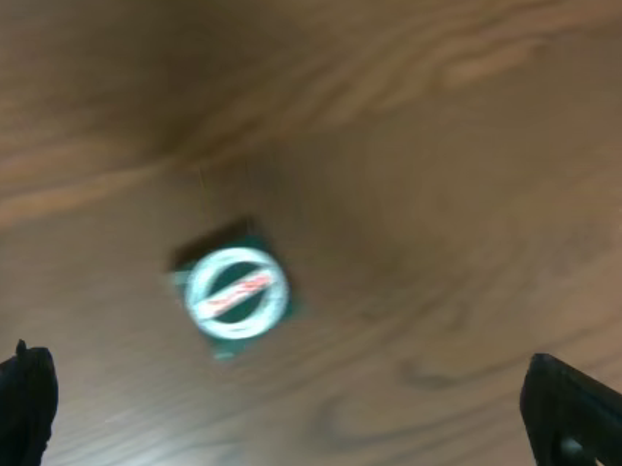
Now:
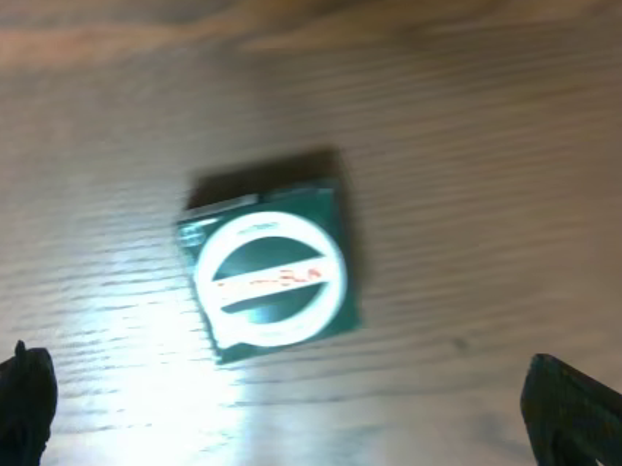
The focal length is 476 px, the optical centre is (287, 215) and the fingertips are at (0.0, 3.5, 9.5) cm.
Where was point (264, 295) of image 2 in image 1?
[237, 301]
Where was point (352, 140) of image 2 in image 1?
[260, 207]
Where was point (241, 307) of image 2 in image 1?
[224, 313]
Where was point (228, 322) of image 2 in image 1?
[217, 326]
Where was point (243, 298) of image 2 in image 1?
[223, 308]
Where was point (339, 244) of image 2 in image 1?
[273, 258]
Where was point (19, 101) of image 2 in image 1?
[48, 234]
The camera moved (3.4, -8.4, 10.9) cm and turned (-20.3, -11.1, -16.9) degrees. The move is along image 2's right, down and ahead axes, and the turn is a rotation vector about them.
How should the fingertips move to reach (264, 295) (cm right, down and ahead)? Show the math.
Match in image 1: (237, 301)
Lens distortion: small
Corrected for the turn = (237, 301) rotated by (20.3, 11.1, 16.9) degrees = (331, 128)
Disparity in y = 128 − 295 = -167 px
Pixels from centre = 128 − 215 = -87 px
Depth = (focal length × move down − pixels from centre × move ahead) ÷ disparity = (476 × (-8.4) − (-87) × 10.9) ÷ (-167) = (-3998.4 − (-948.3)) ÷ (-167) = -3050.1 ÷ (-167) = 18.3 cm
Right of the camera = (x − centre x) × depth ÷ focal length = (264 − 287) × 18.3 ÷ 476 = -0.9 cm
Down from the camera = (y − centre y) × depth ÷ focal length = (295 − 215) × 18.3 ÷ 476 = 3.1 cm
Offset = (right, down, depth) − fingertips = (-0.9, 3.1, 18.3) − (0.0, 3.5, 9.5) = (-0.9, -0.4, 8.8) cm
Between the fingers? no
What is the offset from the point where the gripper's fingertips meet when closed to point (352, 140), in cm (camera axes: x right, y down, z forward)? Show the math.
Match in image 1: (260, 207)
Lens distortion: small
Corrected for the turn = (260, 207) rotated by (20.3, 11.1, 16.9) degrees = (384, 37)
Disparity in y = 37 − 140 = -103 px
Pixels from centre = 37 − 215 = -178 px
Depth = (focal length × move down − pixels from centre × move ahead) ÷ disparity = (476 × (-8.4) − (-178) × 10.9) ÷ (-103) = (-3998.4 − (-1940.2)) ÷ (-103) = -2058.2 ÷ (-103) = 20.0 cm
Right of the camera = (x − centre x) × depth ÷ focal length = (352 − 287) × 20.0 ÷ 476 = 2.7 cm
Down from the camera = (y − centre y) × depth ÷ focal length = (140 − 215) × 20.0 ÷ 476 = -3.2 cm
Offset = (right, down, depth) − fingertips = (2.7, -3.2, 20.0) − (0.0, 3.5, 9.5) = (2.7, -6.7, 10.5) cm
Between the fingers? no
